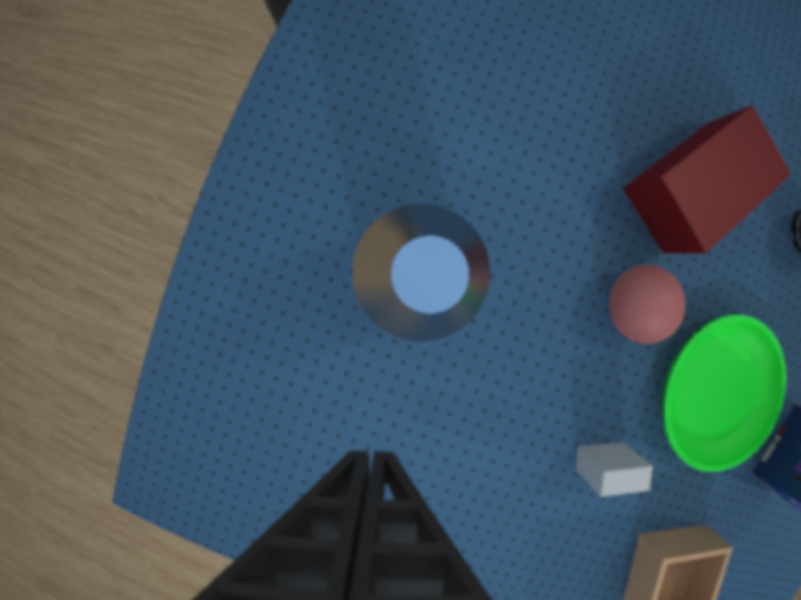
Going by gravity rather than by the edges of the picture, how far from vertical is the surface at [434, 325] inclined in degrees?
32 deg.
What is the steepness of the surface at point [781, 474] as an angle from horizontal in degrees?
90 deg.
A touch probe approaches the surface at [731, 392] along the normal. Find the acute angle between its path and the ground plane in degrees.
90 deg.
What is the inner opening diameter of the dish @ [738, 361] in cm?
12.5 centimetres.
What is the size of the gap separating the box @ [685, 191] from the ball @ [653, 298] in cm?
1.9 centimetres.
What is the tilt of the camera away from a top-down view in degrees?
4 deg.
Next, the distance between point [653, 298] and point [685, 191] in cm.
7.7 centimetres.
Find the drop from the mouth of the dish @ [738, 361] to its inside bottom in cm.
1.8 centimetres.
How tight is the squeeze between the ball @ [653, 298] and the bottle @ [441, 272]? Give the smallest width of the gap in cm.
10.9 centimetres.
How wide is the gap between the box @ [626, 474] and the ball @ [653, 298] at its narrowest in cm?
8.6 centimetres.
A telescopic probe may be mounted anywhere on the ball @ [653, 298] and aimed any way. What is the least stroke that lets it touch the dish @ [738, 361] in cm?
2.6 centimetres.
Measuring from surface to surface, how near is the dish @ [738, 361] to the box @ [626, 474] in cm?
3.3 centimetres.
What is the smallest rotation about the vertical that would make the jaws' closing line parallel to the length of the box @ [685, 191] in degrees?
38 deg.
